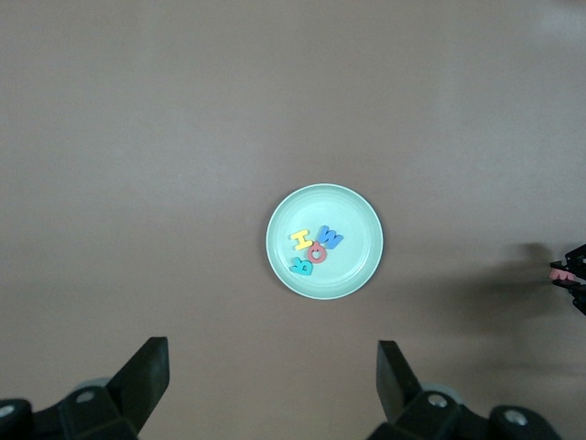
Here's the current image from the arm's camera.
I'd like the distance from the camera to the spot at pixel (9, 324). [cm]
66.9 cm
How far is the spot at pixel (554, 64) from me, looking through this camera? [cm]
59.5 cm
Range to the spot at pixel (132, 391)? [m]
0.118 m
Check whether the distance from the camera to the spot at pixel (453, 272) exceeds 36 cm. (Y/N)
Y
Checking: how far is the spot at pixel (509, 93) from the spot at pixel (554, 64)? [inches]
3.4 in
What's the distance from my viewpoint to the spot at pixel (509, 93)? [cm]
60.1 cm
